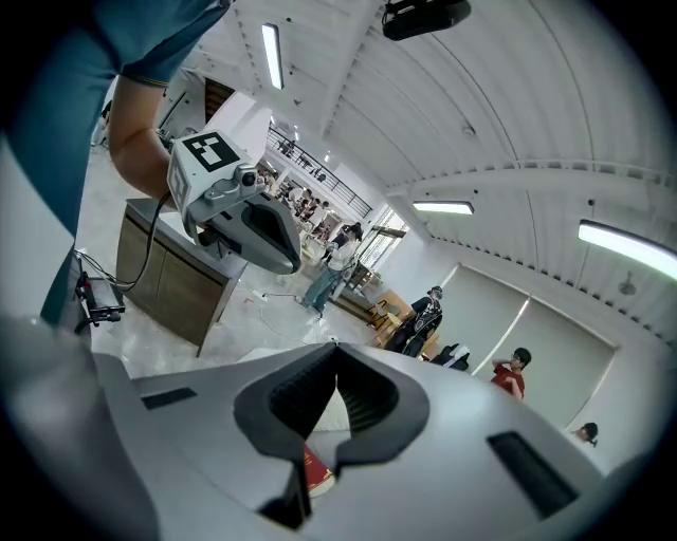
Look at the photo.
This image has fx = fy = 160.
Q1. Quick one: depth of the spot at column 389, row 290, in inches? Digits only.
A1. 167.9

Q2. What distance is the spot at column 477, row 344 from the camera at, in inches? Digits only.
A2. 83.5

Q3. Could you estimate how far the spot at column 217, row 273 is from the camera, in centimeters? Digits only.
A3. 67.6

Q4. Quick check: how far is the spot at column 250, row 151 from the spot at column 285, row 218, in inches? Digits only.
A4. 263.9

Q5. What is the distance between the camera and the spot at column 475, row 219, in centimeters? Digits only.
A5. 208.8

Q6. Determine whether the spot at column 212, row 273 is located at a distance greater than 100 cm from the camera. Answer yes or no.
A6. No.

